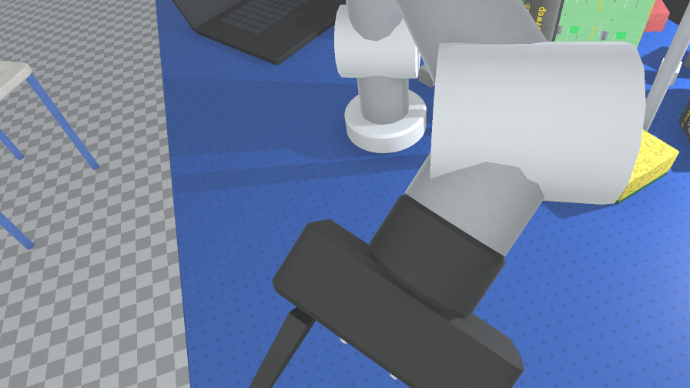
- 37 cm — is point (547,26) closer than that to the camera? Write 1 for yes and 0 for no.
- 0
- 40 cm — is point (421,85) closer than that to the camera? Write 1 for yes and 0 for no.
- 0
- 100 cm — is point (336,120) closer than that to the camera? Write 1 for yes and 0 for no.
- 1
- 40 cm — is point (383,111) closer than that to the camera? Write 1 for yes and 0 for no.
- 0
